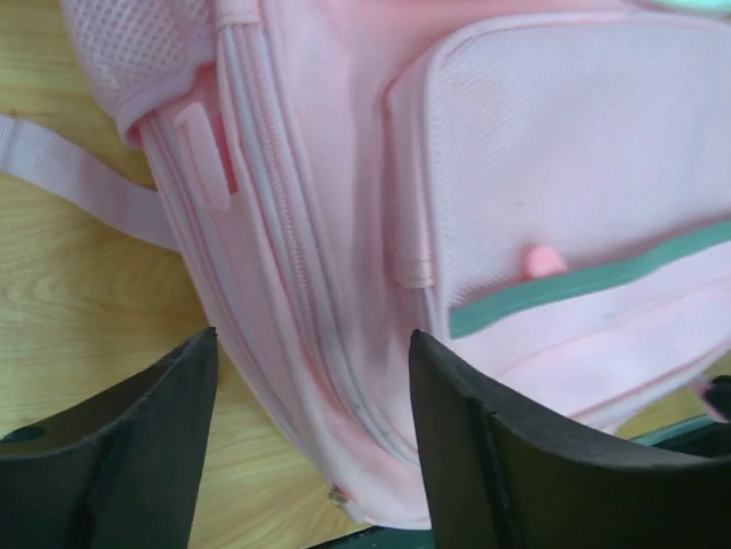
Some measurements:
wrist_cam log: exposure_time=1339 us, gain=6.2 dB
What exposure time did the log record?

1339 us

After a 5 cm push forward along its pointing axis, is the end effector still shy of the loose pink strap at 41,172?

yes

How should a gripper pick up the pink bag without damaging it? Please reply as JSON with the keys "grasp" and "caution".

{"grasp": "pinch a thick fold of fabric or a sturdy strap and lift slowly", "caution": "avoid pulling on the mesh pocket or snagging the zips"}

can u tell if the loose pink strap at 41,172 is left or right of gripper

left

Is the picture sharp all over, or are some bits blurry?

It is rather soft overall, with noticeable blur towards the right side.

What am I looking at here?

A pink fabric bag with zips, a mesh pocket and green trim lies on a wood-grain surface, with two dark gripper fingers in front of it.

